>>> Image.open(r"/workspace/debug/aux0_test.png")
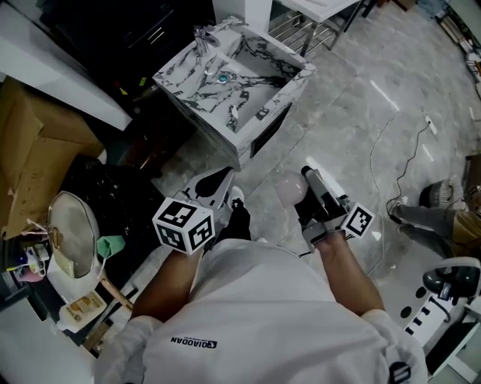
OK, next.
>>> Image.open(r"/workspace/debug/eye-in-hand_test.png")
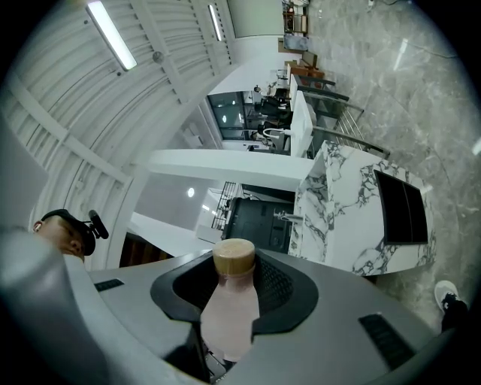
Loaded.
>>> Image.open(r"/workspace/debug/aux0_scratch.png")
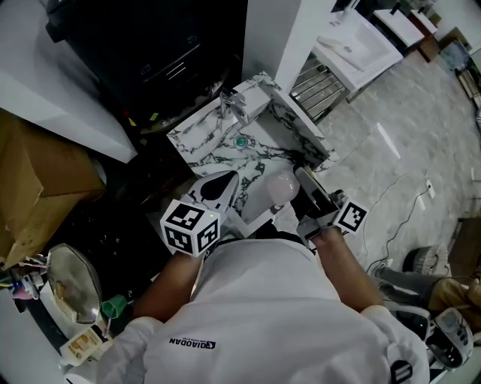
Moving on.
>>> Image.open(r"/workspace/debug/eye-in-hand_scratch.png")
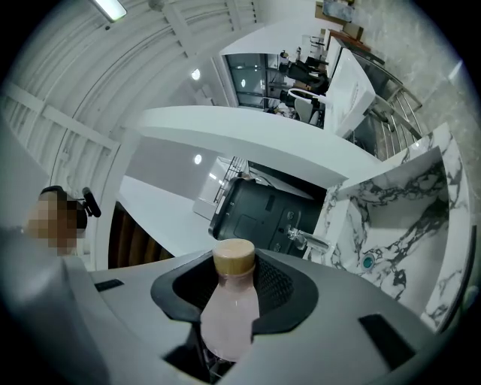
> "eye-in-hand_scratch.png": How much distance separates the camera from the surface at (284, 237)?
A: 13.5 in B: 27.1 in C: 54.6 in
B
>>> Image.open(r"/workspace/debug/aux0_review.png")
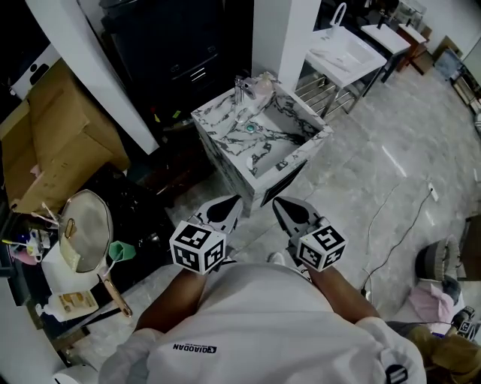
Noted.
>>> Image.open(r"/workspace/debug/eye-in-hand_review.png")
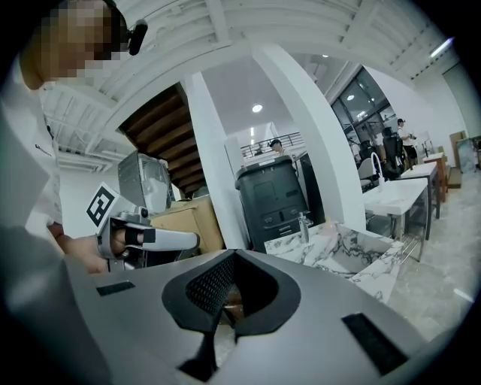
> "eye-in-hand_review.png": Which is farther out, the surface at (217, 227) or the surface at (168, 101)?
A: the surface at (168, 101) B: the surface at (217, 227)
A
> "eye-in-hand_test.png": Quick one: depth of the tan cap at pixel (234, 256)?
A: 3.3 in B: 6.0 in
A
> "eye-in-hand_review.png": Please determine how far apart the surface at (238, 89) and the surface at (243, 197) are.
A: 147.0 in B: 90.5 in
A
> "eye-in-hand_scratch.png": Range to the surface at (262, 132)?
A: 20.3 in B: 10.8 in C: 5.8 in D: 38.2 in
A
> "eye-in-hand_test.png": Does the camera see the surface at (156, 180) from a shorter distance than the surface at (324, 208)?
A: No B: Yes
A
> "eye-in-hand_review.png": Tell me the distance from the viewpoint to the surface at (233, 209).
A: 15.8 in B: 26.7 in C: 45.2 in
C
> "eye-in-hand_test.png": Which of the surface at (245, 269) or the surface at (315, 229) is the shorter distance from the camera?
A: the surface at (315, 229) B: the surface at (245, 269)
B
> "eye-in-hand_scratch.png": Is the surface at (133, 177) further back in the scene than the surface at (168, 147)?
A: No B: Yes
A
